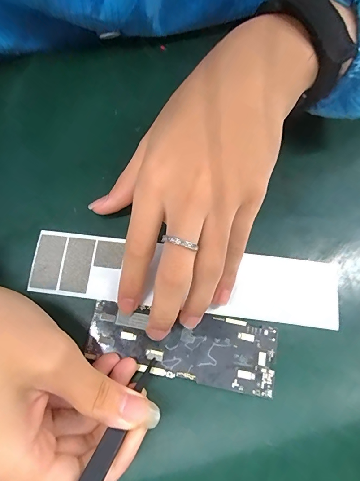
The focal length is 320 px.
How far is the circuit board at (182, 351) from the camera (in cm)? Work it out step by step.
Opposite edges: (90, 326), (274, 364)
Real span ≈ 12.7 cm
Span in pixels = √((274 - 90)² + (364 - 326)²) = 188 px
Depth = focal length × real span / span in pixels = 320 × 12.7 / 188 = 21.6 cm
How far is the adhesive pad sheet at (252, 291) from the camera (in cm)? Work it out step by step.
Opposite edges: (32, 259), (338, 297)
Real span ≈ 22.2 cm
Span in pixels = √((338 - 32)² + (297 - 259)²) = 308 px
Depth = focal length × real span / span in pixels = 320 × 22.2 / 308 = 23.1 cm
